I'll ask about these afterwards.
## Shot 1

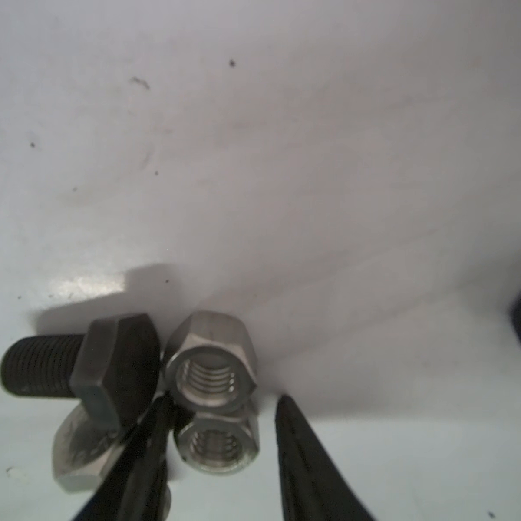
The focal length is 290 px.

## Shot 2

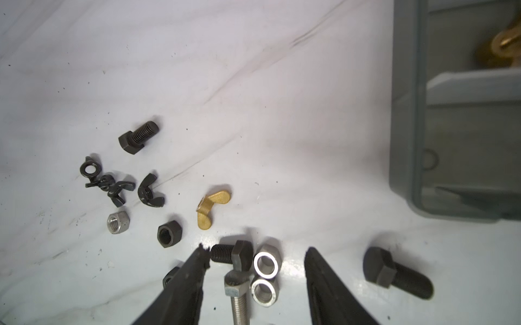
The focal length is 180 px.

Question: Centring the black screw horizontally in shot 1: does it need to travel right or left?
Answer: right

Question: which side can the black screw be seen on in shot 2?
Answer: right

